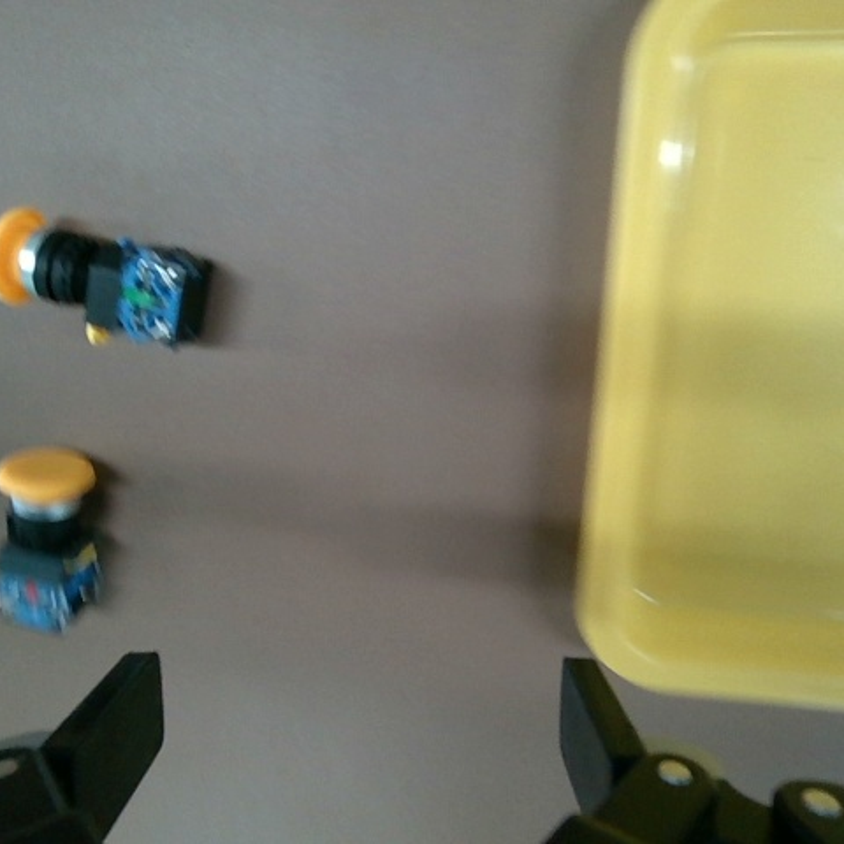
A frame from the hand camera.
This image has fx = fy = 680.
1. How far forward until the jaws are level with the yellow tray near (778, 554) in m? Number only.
0.115
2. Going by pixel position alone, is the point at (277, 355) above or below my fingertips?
above
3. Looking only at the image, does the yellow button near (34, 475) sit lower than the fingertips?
no
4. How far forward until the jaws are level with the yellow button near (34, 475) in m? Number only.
0.136
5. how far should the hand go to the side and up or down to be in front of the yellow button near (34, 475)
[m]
left by 0.153, up by 0.022
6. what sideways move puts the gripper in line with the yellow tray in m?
right by 0.164
